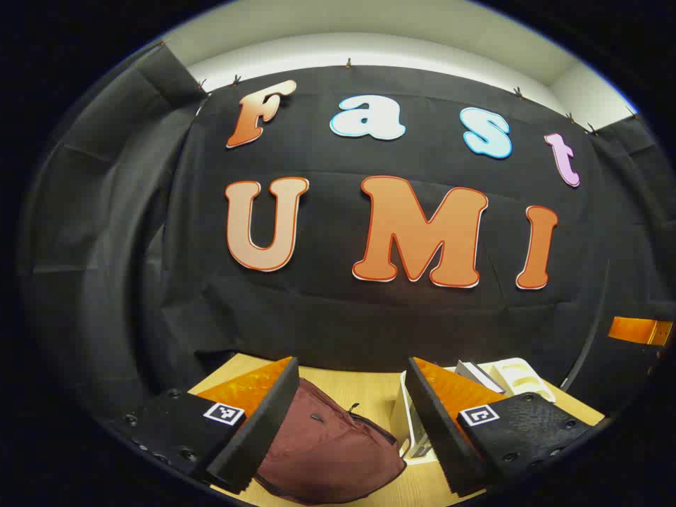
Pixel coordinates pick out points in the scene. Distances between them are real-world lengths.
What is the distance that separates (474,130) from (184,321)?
1.202 metres

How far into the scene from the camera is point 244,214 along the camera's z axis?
0.635m

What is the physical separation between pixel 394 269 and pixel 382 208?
186 mm

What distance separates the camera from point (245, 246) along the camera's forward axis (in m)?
0.641

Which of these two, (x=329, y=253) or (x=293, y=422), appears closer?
(x=293, y=422)

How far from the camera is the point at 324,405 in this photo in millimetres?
396

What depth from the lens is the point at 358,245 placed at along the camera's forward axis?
0.589 m

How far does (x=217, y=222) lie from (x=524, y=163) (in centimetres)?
104.7

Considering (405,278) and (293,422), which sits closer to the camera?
(293,422)

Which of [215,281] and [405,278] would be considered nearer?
[405,278]

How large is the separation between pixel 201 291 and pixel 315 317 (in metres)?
0.441

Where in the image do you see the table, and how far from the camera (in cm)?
[352,387], 57.7 cm

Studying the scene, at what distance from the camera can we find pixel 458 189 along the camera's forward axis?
541mm

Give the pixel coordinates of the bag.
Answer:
[330, 451]

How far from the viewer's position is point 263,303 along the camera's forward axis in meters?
0.655

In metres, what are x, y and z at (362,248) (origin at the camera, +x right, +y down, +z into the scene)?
(0.064, -0.016, 0.588)

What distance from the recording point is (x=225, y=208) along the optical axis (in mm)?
648

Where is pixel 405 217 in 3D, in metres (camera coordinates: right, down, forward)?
(0.175, -0.106, 0.563)

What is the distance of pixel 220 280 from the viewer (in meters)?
0.680
